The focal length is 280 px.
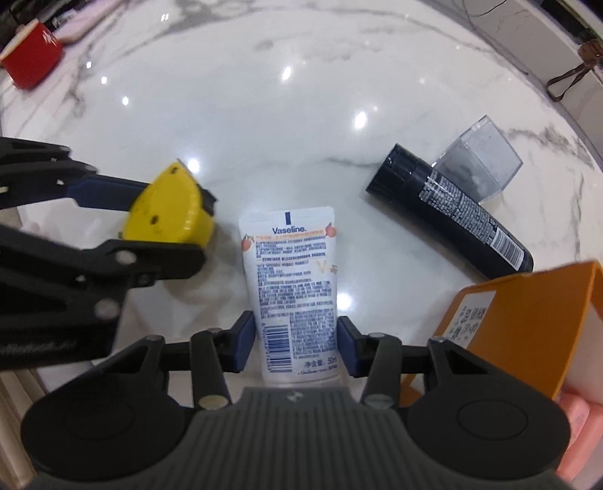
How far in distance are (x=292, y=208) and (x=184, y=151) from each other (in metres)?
0.10

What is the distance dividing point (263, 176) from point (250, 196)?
0.057ft

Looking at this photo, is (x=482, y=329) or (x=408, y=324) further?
(x=408, y=324)

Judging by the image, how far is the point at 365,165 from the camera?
0.644 ft

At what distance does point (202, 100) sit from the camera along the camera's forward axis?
208 millimetres

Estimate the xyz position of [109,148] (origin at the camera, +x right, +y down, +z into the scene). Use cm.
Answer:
(-16.7, -9.4, 19.9)

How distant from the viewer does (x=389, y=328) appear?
0.17m

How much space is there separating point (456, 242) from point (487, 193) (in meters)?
0.04

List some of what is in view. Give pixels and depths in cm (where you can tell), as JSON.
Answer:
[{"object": "orange box", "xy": [528, 312], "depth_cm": 9.2}, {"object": "white Vaseline tube", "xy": [293, 286], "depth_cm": 13.1}, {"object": "clear plastic box", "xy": [479, 161]}, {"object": "black bottle", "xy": [452, 210], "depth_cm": 15.6}, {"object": "red cup", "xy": [32, 57]}]

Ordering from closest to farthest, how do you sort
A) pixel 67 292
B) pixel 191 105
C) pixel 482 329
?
pixel 67 292 → pixel 482 329 → pixel 191 105

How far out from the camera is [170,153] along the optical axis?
19.6 centimetres

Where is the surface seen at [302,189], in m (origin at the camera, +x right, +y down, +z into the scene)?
(0.004, -0.044, 0.191)

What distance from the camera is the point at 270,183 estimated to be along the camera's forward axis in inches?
7.55

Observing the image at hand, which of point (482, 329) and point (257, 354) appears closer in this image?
point (482, 329)

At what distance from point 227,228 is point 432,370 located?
15.2cm

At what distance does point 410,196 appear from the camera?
15.9 centimetres

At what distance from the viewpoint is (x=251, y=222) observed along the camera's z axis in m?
0.14

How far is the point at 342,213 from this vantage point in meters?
0.19
